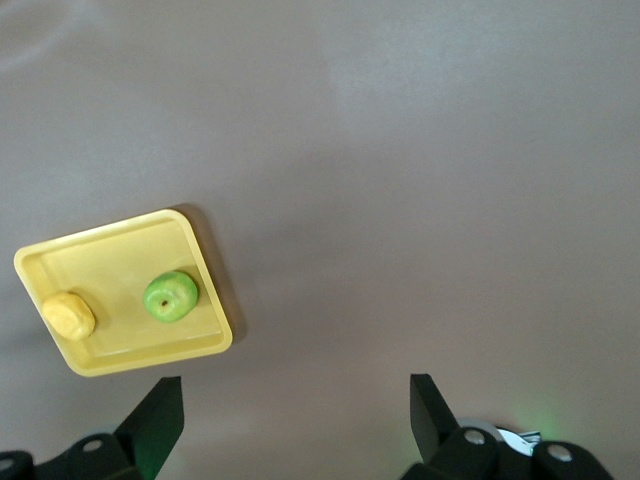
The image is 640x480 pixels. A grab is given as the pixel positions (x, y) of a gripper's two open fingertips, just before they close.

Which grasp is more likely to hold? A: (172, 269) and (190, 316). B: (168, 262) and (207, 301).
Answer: A

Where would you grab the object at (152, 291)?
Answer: [[152, 275], [193, 312]]

